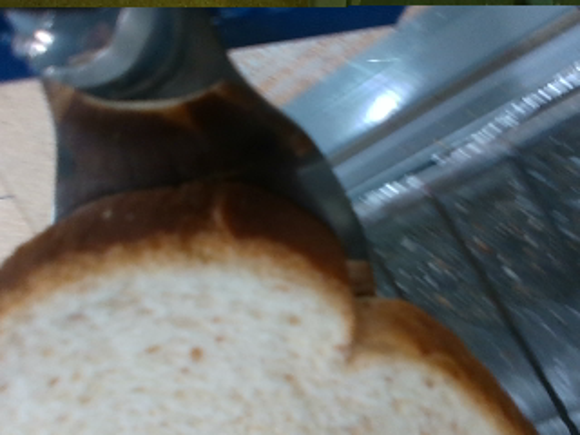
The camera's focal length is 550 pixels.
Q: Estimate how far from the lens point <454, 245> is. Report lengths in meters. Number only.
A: 0.185
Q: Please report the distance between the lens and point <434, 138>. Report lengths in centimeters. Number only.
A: 16.2
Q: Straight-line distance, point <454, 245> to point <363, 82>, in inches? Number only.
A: 2.4
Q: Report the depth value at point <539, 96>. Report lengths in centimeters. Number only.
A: 14.8
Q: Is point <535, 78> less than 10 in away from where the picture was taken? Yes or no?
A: Yes
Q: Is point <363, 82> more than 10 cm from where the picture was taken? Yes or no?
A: Yes
